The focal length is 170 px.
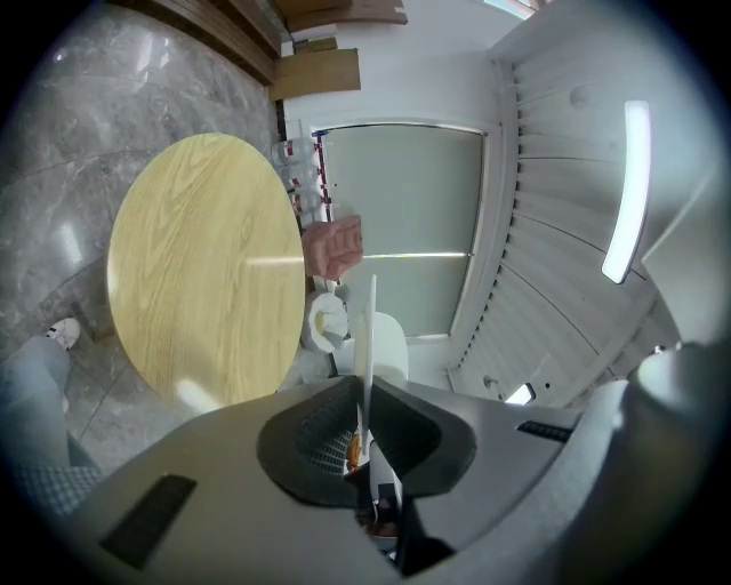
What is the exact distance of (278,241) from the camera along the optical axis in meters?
0.436

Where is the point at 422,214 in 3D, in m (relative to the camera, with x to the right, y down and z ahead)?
(0.798, -1.065, 2.100)

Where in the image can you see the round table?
(194, 263)

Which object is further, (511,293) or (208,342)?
(511,293)

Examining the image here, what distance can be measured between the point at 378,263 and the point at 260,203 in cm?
221.4

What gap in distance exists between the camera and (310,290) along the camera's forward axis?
8.143ft

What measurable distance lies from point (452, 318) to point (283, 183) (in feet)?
11.062

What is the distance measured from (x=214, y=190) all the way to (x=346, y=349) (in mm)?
3327

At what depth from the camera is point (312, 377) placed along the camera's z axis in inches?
93.75

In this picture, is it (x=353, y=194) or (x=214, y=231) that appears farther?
(x=353, y=194)

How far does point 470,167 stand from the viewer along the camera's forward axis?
5.660 feet

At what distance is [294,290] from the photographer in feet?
1.774

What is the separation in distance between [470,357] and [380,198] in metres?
3.252

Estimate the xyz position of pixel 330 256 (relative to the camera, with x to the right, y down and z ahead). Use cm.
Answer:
(-38.9, -46.5, 208.0)

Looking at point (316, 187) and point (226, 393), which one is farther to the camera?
point (316, 187)

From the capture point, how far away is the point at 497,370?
6.931ft

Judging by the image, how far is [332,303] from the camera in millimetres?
2440

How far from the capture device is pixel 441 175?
1818 millimetres
